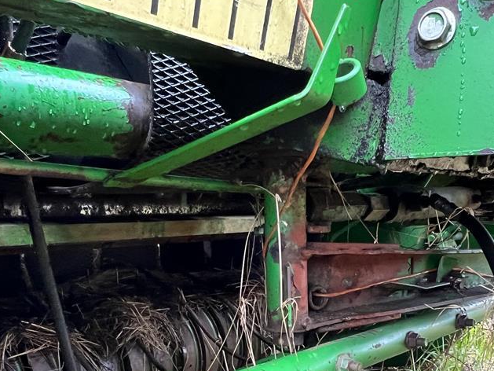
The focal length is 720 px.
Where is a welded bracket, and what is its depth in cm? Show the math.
Pixel: (265, 116)
Edges: (106, 186), (353, 63)
Span in pixels = √((353 − 106)² + (186 − 63)²) = 276 px
Actual span ≈ 41.7 cm
Distance = focal length × actual span ÷ span in pixels = 720 × 41.7 ÷ 276 = 108.8 cm
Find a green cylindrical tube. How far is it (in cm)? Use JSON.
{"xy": [54, 111], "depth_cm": 98.7}
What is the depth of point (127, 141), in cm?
108.3
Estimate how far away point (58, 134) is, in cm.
102.1
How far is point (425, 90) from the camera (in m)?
1.146
